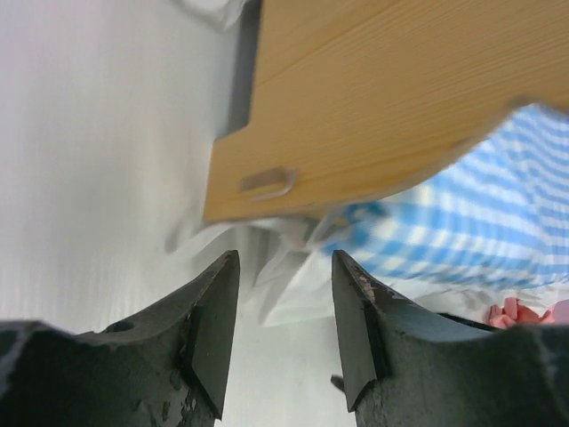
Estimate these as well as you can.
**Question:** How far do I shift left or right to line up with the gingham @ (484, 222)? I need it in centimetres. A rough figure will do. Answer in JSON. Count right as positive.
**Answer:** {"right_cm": 12}

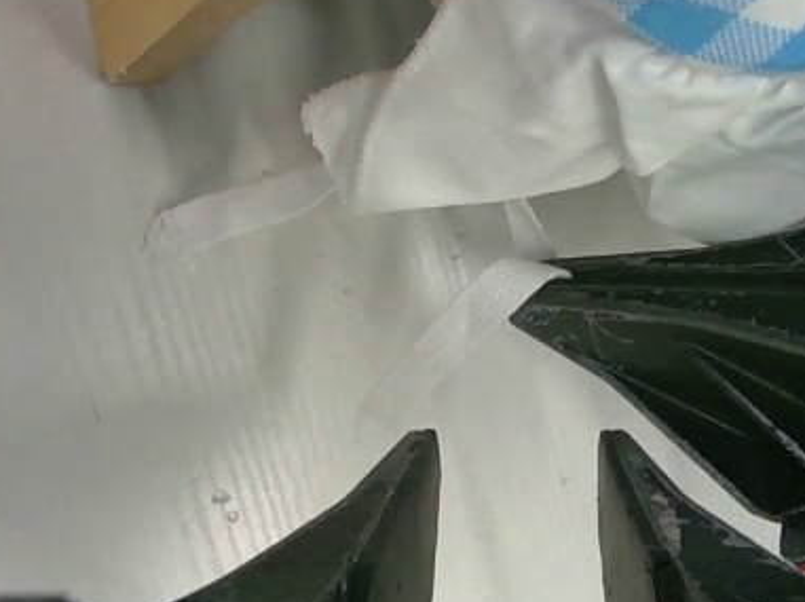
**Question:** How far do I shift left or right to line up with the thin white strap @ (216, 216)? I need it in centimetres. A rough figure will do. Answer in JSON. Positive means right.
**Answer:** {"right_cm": -7}

